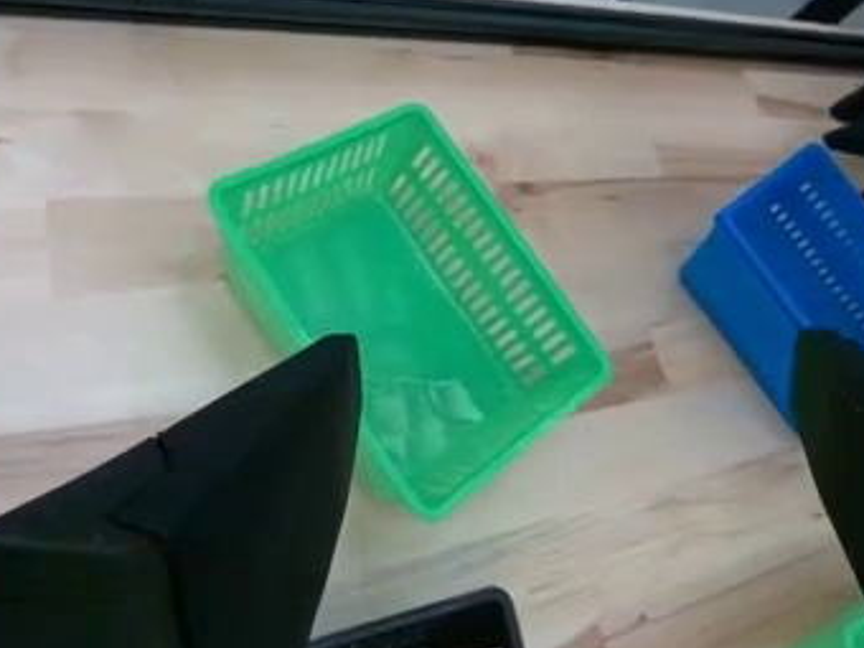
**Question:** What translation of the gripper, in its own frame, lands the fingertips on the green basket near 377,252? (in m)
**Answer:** left 0.071 metres, down 0.092 metres and forward 0.271 metres

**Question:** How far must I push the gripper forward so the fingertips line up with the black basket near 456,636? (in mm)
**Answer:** 140 millimetres

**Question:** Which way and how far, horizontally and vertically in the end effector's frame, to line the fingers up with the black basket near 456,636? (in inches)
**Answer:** left 1.1 inches and down 7.7 inches

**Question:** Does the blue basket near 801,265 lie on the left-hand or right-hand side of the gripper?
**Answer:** right

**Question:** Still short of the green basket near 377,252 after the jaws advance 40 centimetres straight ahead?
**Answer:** nope

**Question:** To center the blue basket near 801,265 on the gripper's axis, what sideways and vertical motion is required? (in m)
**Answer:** right 0.176 metres and down 0.143 metres

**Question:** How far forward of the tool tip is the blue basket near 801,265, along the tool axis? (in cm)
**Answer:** 38.0 centimetres

